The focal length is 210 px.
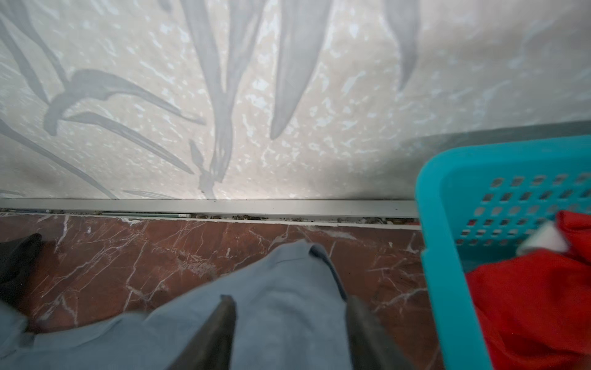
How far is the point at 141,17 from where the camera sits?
5.41 inches

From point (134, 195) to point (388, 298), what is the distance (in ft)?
1.32

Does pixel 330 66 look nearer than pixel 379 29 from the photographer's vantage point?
No

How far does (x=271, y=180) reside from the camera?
26.4 cm

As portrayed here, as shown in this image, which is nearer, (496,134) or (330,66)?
(330,66)

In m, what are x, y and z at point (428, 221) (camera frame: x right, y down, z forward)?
(0.079, 0.019, 0.117)

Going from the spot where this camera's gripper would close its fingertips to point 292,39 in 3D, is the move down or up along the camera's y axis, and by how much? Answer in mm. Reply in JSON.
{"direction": "up", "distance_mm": 140}

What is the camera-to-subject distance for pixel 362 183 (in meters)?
0.24

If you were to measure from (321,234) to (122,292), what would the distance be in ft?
0.84

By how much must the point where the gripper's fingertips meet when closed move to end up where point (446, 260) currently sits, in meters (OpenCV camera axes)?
(0.081, -0.015, 0.011)

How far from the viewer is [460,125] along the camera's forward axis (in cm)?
16.8

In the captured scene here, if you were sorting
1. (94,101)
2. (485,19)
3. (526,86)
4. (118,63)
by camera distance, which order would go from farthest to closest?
(94,101)
(118,63)
(526,86)
(485,19)

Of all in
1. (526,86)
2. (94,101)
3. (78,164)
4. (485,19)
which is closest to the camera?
(485,19)

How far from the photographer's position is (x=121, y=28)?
14.4 centimetres

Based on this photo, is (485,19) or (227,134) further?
(227,134)

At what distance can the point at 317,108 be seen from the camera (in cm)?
17.4

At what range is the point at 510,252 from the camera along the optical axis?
177mm

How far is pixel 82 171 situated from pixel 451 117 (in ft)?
1.54

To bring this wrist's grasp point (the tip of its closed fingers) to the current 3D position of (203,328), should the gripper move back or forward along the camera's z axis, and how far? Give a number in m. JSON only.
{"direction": "back", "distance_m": 0.022}

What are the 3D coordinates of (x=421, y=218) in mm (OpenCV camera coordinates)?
(77, 17, 119)

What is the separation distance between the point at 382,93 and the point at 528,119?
11.1 centimetres

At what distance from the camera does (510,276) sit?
5.51 inches

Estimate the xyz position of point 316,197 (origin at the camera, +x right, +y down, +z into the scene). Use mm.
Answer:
(37, 15, 279)

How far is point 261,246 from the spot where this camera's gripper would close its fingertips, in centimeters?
15.5

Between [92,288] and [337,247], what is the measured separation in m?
0.32

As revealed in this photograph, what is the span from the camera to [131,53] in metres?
0.16

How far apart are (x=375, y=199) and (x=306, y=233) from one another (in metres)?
0.10
